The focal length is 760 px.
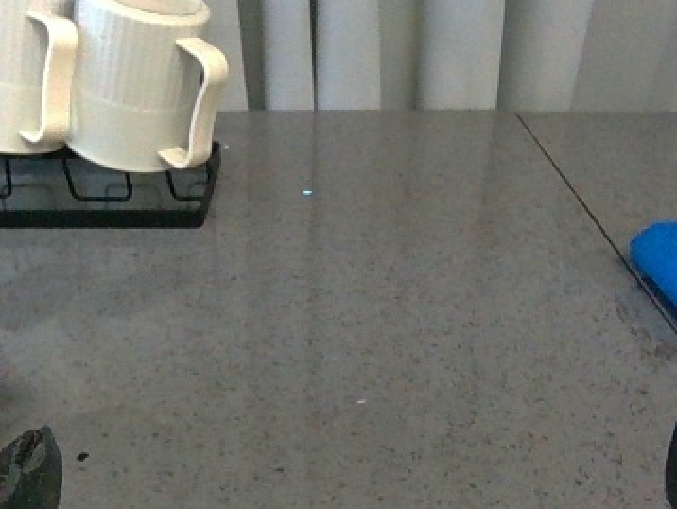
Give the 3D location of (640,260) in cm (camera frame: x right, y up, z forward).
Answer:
(17.4, -0.4, 45.1)

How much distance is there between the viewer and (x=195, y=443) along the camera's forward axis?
32.2cm

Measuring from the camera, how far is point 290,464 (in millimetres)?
313

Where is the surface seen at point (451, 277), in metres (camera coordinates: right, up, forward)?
(0.066, -0.014, 0.454)

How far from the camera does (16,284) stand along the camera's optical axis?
43.3cm

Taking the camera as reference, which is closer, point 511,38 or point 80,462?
point 80,462

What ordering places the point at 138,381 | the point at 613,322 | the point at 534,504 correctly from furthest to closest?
the point at 613,322 > the point at 138,381 > the point at 534,504

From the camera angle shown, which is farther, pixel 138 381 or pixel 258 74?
pixel 258 74

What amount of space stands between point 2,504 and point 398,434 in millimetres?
263

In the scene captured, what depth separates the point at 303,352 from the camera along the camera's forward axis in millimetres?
384

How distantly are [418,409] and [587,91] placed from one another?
51.6cm

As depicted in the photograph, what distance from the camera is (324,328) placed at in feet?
1.324

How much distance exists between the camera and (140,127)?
17.42 inches

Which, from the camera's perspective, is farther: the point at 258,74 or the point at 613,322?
the point at 258,74

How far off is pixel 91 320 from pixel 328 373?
13.5cm

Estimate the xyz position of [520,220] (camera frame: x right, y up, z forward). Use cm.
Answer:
(12.3, 2.3, 52.5)

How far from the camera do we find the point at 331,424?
1.104 ft

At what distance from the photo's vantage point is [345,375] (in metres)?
0.368

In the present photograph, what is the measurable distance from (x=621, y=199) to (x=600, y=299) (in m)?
0.150

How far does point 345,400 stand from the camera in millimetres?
352

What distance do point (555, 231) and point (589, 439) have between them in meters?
0.204

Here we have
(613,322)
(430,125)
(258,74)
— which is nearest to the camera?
(613,322)

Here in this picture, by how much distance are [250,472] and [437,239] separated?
9.26 inches
